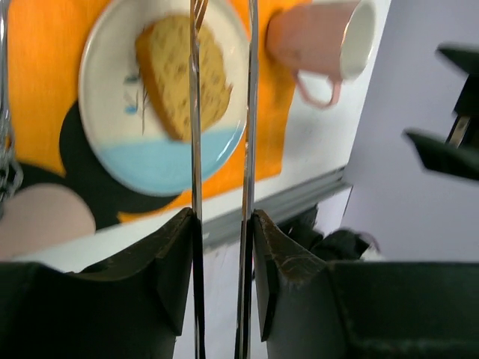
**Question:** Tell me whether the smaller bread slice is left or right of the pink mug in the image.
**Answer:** left

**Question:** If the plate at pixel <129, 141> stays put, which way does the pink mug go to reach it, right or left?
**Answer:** left

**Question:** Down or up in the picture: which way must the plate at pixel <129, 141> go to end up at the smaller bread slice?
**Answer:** up

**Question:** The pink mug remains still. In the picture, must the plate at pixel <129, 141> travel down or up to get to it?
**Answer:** up

